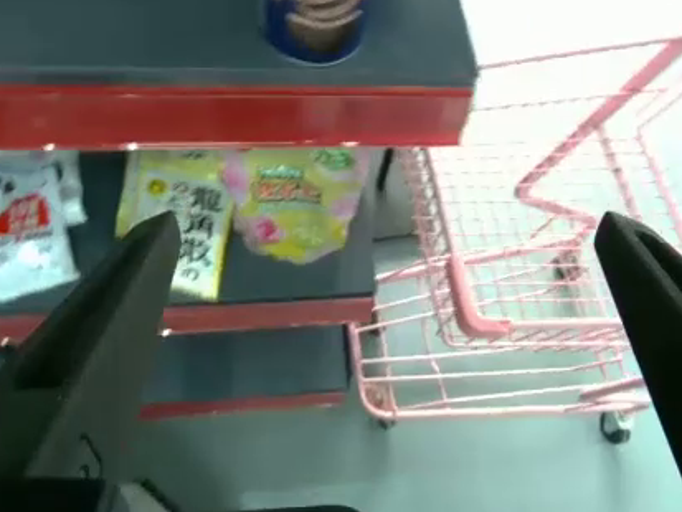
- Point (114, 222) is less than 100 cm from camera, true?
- yes
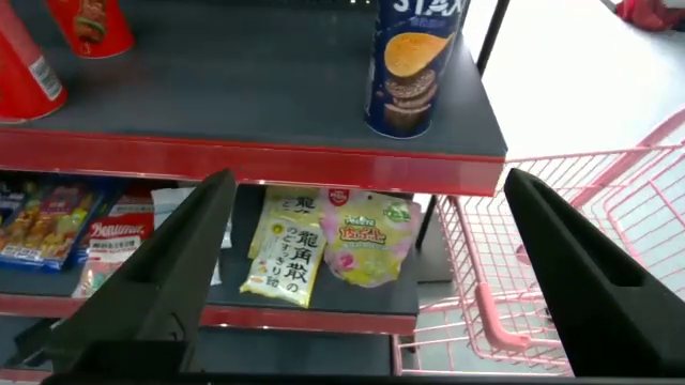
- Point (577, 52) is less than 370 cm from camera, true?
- yes
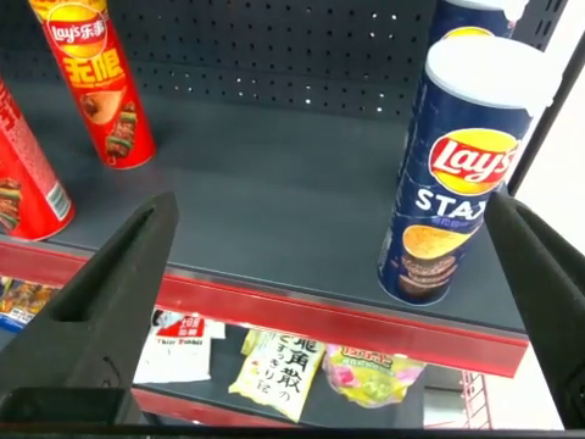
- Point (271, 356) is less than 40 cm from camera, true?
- no
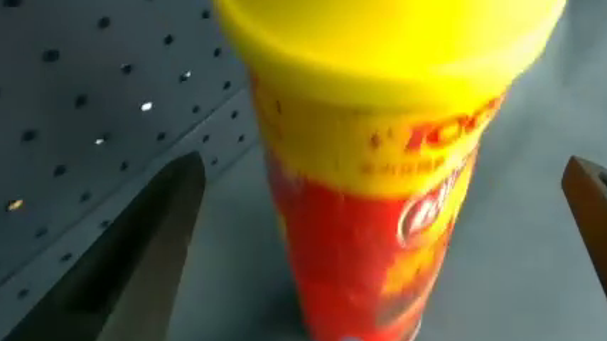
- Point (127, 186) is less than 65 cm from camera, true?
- yes
